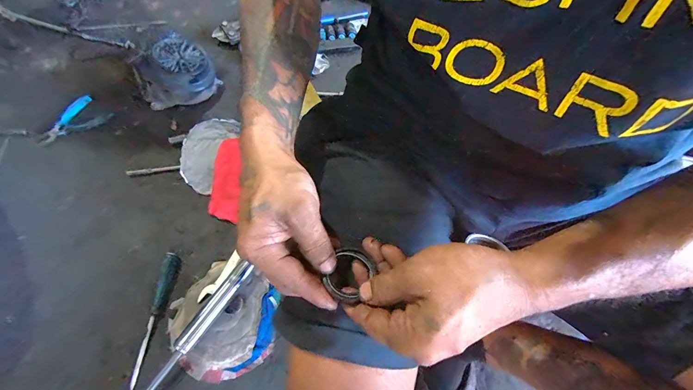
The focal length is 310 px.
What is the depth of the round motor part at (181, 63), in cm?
70.4
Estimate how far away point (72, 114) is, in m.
0.663
